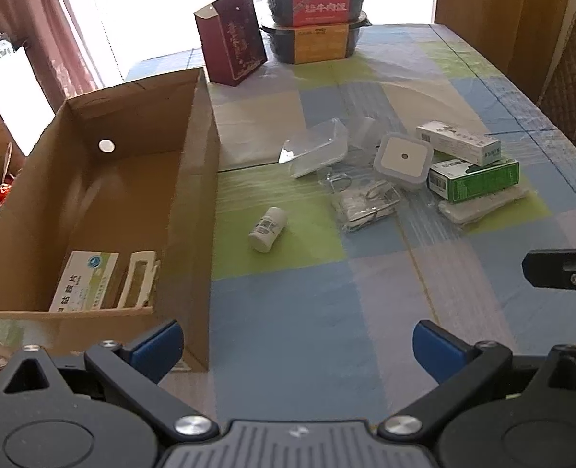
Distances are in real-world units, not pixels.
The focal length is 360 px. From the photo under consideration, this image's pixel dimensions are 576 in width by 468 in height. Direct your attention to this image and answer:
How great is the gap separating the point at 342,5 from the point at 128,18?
1.566m

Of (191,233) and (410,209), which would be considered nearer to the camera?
(191,233)

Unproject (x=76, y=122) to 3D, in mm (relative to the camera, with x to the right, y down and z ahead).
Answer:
(-307, -161, 433)

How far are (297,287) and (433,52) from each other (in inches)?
23.95

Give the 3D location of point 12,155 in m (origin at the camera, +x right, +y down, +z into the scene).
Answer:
(-0.908, -0.260, 0.895)

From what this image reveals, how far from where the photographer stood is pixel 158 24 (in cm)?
159.2

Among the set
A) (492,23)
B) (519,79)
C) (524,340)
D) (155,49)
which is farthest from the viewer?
(155,49)

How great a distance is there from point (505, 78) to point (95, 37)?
5.686ft

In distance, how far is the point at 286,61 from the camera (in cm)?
63.6

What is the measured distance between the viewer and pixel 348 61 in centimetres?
63.4

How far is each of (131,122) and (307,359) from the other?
0.390 metres

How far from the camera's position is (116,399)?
72mm

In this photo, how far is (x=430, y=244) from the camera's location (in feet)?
1.216

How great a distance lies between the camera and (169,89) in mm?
424

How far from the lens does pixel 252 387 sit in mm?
296

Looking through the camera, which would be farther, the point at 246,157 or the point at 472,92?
the point at 472,92

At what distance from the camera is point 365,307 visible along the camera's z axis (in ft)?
1.100

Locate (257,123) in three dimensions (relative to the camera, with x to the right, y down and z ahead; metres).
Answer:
(-0.048, -0.169, 0.530)

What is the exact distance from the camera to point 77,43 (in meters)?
1.221

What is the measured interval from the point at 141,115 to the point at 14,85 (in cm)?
93.3

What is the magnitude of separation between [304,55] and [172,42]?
1470 millimetres

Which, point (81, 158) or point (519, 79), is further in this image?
point (519, 79)

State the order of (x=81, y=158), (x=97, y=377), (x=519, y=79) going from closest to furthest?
(x=97, y=377)
(x=81, y=158)
(x=519, y=79)
